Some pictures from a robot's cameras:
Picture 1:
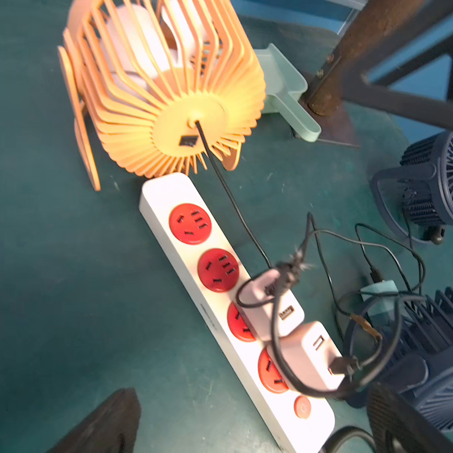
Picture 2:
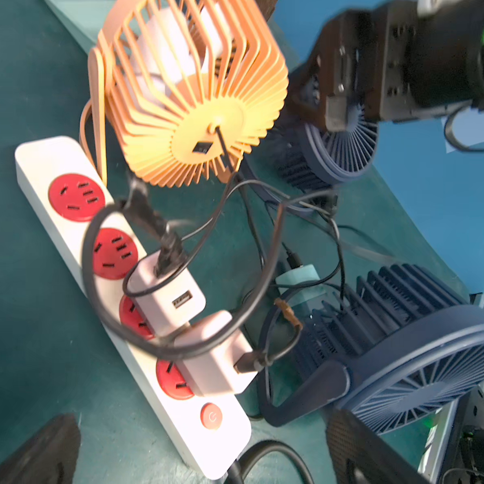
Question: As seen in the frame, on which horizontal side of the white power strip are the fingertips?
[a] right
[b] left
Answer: a

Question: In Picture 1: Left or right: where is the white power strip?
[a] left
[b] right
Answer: b

